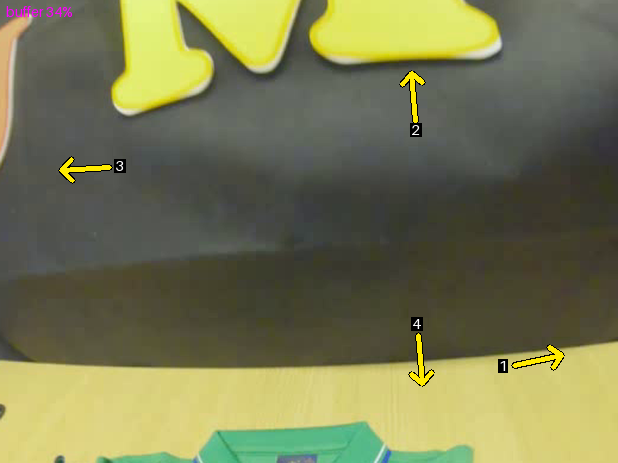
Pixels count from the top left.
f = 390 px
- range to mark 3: 34.7 centimeters.
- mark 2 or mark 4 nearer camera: Mark 2.
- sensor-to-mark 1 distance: 35.0 centimeters.
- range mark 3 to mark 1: 60.5 centimeters.
